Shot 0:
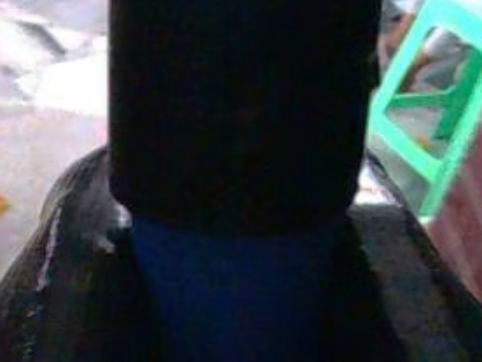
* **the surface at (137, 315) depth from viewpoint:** 67mm
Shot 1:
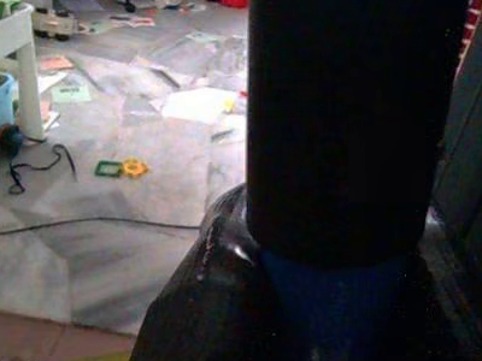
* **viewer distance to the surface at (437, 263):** 65mm
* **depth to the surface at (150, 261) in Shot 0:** 67mm
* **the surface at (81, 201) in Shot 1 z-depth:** 1326mm
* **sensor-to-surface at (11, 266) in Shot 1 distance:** 1116mm
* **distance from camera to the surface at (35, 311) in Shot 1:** 1024mm
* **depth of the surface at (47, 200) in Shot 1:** 1314mm
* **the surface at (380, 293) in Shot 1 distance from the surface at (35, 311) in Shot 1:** 1083mm
